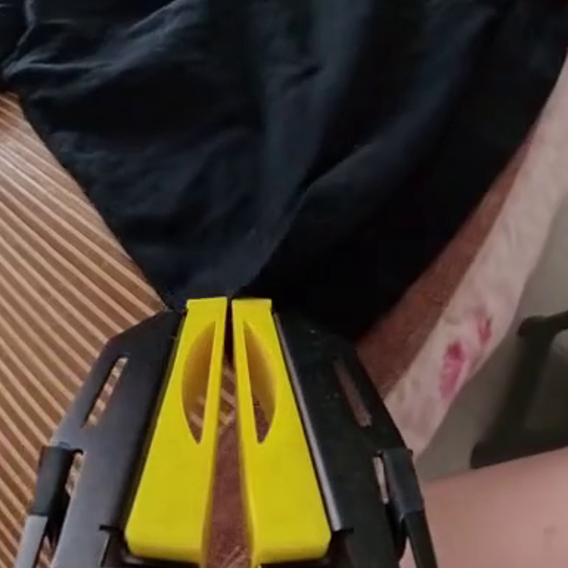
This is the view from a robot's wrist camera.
(1) If you measured from the camera, would the surface at column 332, row 58 or the surface at column 313, row 292 be closer?
Solution: the surface at column 313, row 292
(2) Determine whether the surface at column 435, row 106 is positioned farther from the camera than the surface at column 388, row 281.
Solution: yes
(3) The surface at column 338, row 167 is how far from the camera in inches?
Solution: 13.6 in
(4) is the surface at column 525, row 152 closer than 24 in to the camera
Solution: yes
(5) The surface at column 393, row 185 — depth in inches?
Solution: 13.0 in
